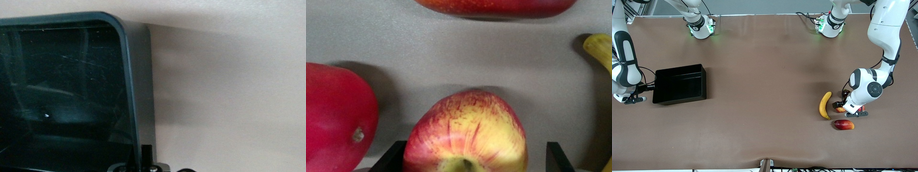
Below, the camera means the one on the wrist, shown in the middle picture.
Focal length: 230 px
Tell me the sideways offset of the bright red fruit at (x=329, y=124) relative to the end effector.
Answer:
Left: 7.4 centimeters.
